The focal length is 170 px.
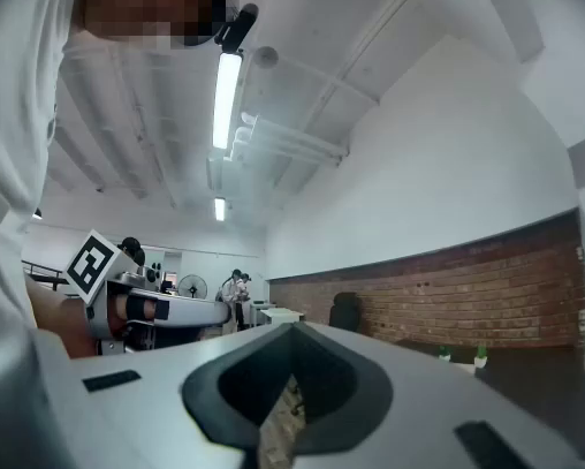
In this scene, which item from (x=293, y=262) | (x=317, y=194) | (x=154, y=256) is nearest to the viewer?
(x=317, y=194)

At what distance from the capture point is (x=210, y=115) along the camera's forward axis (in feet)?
7.070

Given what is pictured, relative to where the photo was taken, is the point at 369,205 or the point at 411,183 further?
the point at 369,205

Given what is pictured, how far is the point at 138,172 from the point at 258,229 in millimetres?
3694

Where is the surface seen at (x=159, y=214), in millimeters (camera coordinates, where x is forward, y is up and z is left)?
(4571, 624, 4093)

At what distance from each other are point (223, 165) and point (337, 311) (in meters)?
2.442

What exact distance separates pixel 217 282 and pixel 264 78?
15.802 feet

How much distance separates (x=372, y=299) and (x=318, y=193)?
1.753m

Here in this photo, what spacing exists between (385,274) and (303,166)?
7.032ft

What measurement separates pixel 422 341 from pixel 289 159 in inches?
111.78

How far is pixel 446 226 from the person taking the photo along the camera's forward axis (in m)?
0.918

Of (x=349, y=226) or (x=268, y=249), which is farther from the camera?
(x=268, y=249)

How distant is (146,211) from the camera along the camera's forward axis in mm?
4439

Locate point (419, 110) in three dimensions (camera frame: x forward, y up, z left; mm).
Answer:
(1096, 1069, -1079)

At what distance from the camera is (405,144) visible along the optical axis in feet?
4.115

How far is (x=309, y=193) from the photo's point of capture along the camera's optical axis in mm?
3016

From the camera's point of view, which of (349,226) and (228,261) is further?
(228,261)

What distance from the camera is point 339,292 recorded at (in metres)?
2.106

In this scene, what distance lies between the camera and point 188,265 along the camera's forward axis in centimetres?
454.8

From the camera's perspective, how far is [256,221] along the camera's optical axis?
5.190 metres

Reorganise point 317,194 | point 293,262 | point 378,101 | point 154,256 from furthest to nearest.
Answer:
point 154,256 > point 293,262 > point 317,194 > point 378,101

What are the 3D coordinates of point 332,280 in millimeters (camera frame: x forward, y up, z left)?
(2293, -631, -545)

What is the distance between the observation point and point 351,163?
196.4cm
